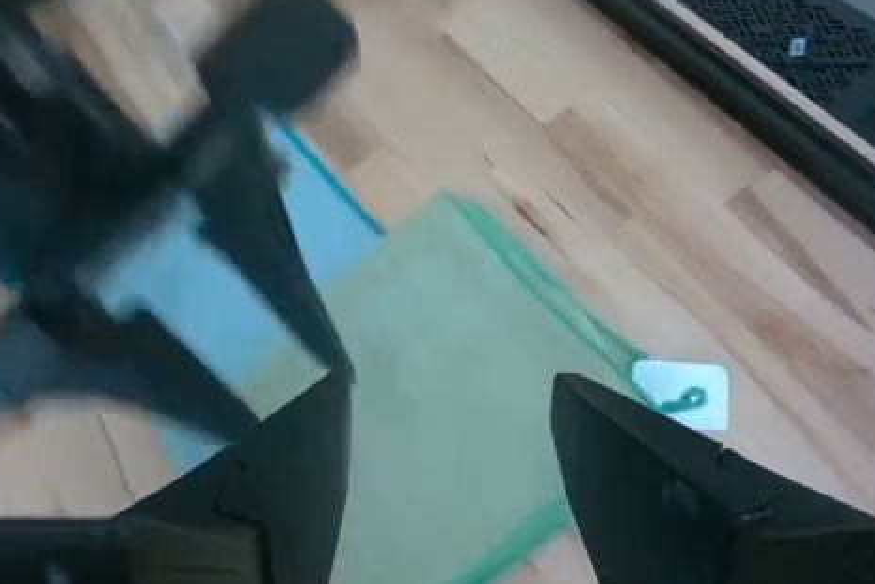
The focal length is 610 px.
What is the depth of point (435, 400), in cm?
35.8
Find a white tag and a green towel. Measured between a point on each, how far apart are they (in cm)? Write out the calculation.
White tag: pixel (674, 381), depth ~ 33.8 cm
Green towel: pixel (463, 326), depth ~ 37.3 cm
Difference in the image plane ~ 11.7 cm
Depth difference = 37.3 - 33.8 = 3.5 cm
Straight-line distance = sqrt(difference in the image plane**2 + depth difference**2) = sqrt(11.7**2 + 3.5**2) = 12.2 cm
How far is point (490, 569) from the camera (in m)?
0.318
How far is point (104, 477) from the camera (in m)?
0.376
